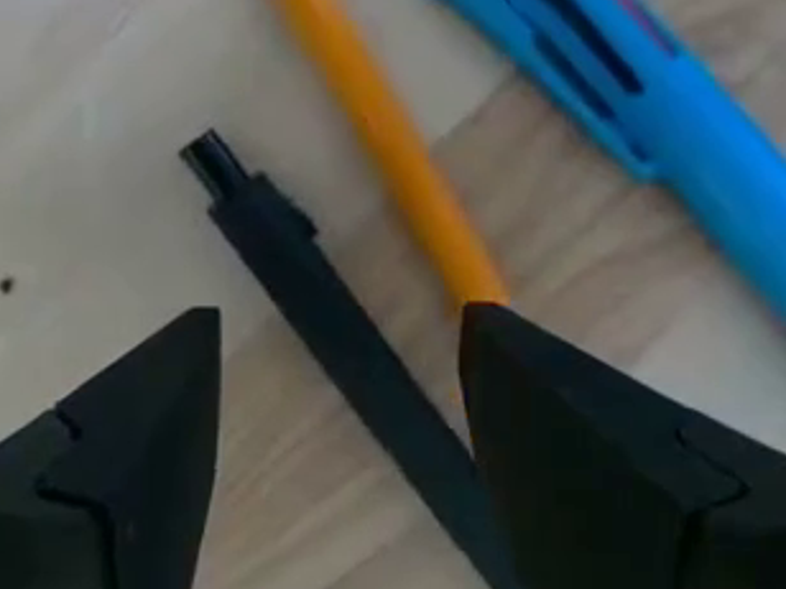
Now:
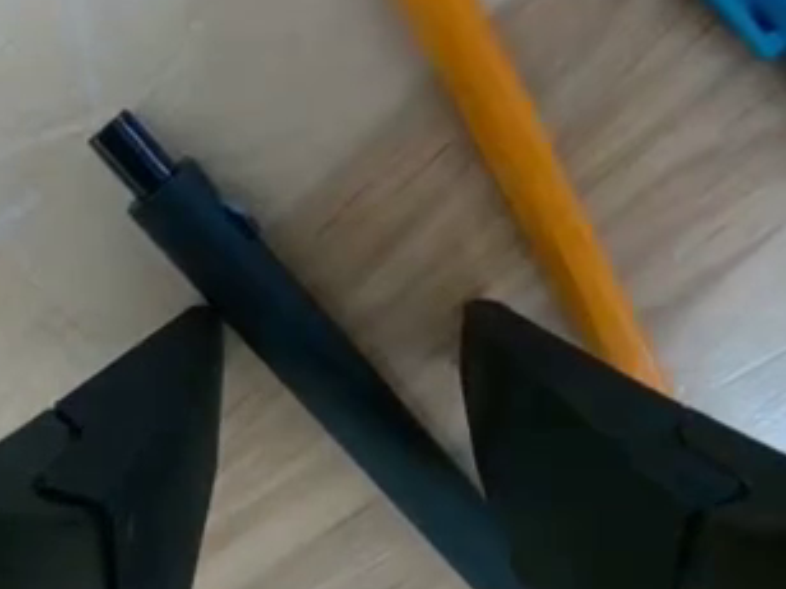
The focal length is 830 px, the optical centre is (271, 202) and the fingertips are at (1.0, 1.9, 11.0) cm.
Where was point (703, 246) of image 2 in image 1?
[614, 333]
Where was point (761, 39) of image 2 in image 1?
[638, 165]
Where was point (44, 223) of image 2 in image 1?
[66, 327]
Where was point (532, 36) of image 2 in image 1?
[460, 170]
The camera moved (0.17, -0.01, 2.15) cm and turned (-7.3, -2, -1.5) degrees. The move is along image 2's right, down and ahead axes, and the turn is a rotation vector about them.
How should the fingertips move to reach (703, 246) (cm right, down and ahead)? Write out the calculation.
Match in image 1: (614, 333)
Lens distortion: small
Corrected for the turn = (614, 333) rotated by (7.3, 2, 1.5) degrees = (642, 237)
Disparity in x = 642 - 703 = -61 px
Pixels from centre = 642 - 271 = 371 px
Depth = (focal length * move right - pixels from centre * move ahead) / disparity = (830 * 0.17 - 371 * 2.15) / (-61) = (141.1 - 797.65) / (-61) = -656.55 / (-61) = 10.8 cm
Right of the camera = (x - centre x) * depth / focal length = (703 - 271) * 10.8 / 830 = 5.6 cm
Down from the camera = (y - centre y) * depth / focal length = (246 - 202) * 10.8 / 830 = 0.6 cm
From the fingertips = (right, down, depth) - fingertips = (5.6, 0.6, 10.8) - (1.0, 1.9, 11.0) = (4.6, -1.3, -0.2) cm
Between the fingers? maybe
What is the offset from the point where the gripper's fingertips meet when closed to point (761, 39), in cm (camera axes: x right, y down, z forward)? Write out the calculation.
Match in image 1: (638, 165)
Lens distortion: small
Corrected for the turn = (638, 165) rotated by (7.3, 2, 1.5) degrees = (681, 67)
Disparity in x = 681 - 761 = -80 px
Pixels from centre = 681 - 271 = 410 px
Depth = (focal length * move right - pixels from centre * move ahead) / disparity = (830 * 0.17 - 410 * 2.15) / (-80) = (141.1 - 881.5) / (-80) = -740.4 / (-80) = 9.3 cm
Right of the camera = (x - centre x) * depth / focal length = (761 - 271) * 9.3 / 830 = 5.5 cm
Down from the camera = (y - centre y) * depth / focal length = (39 - 202) * 9.3 / 830 = -1.8 cm
From the fingertips = (right, down, depth) - fingertips = (5.5, -1.8, 9.3) - (1.0, 1.9, 11.0) = (4.5, -3.7, -1.7) cm
Between the fingers? no
